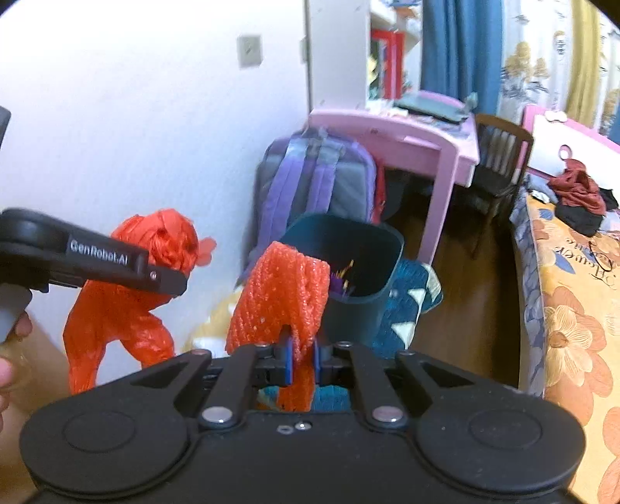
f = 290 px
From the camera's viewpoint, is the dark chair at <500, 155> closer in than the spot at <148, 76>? nope
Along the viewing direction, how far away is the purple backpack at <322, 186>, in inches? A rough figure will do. It's 26 in away.
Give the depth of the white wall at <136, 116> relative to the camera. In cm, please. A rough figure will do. It's 41 cm away.
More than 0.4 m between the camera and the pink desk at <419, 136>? yep
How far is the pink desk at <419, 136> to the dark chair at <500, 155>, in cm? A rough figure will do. My estimate is 116 cm.
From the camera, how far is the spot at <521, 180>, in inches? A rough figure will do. Around 51 in.
